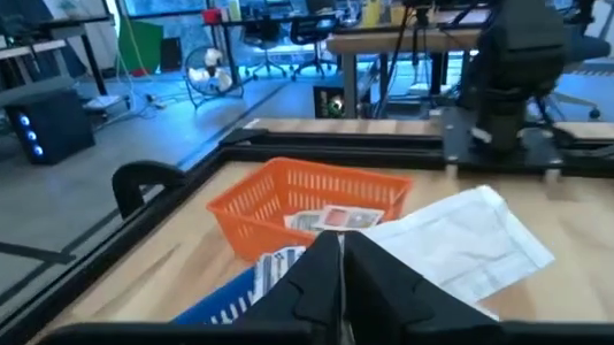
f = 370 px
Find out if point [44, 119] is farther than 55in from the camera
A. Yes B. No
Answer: A
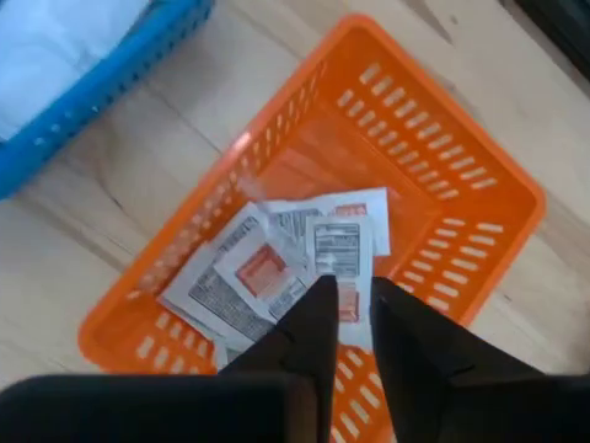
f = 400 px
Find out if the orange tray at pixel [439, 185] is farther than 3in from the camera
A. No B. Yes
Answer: B
